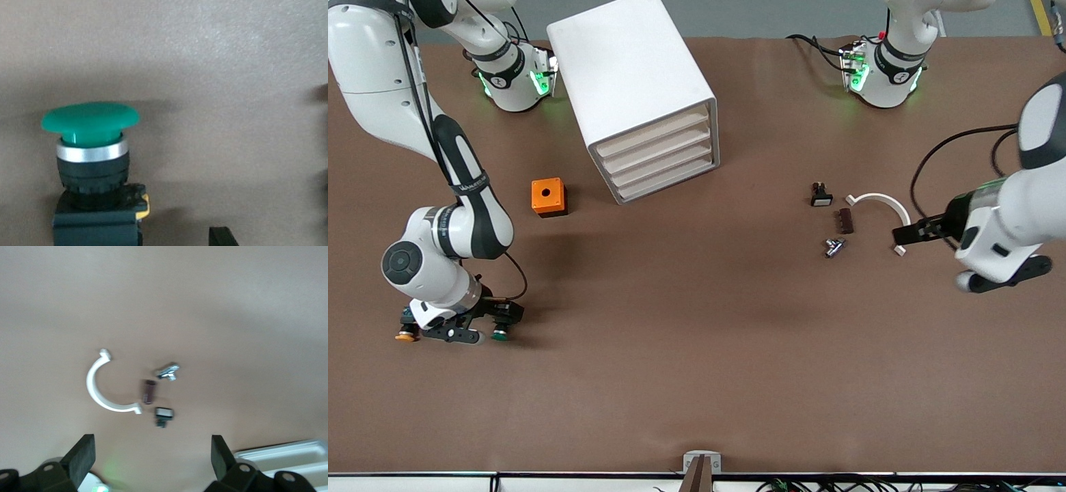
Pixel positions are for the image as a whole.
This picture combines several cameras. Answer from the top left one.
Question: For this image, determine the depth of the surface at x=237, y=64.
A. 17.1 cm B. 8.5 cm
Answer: A

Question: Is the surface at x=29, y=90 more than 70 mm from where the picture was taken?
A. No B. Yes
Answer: B

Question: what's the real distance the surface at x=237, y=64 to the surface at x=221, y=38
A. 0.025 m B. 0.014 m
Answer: B

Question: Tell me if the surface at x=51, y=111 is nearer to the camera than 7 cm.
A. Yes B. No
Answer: B

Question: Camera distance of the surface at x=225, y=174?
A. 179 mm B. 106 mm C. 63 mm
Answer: A

